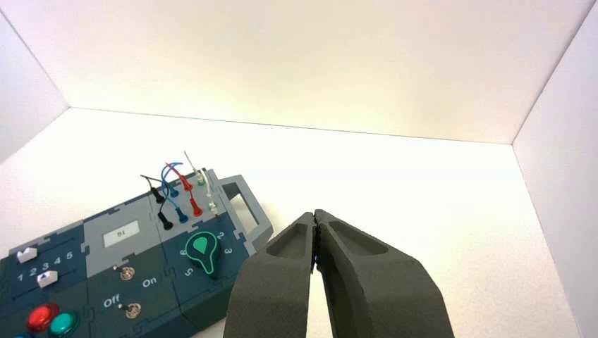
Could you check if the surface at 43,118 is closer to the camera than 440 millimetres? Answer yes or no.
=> no
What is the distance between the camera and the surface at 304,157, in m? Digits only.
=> 0.64
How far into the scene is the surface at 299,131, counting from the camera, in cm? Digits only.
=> 70
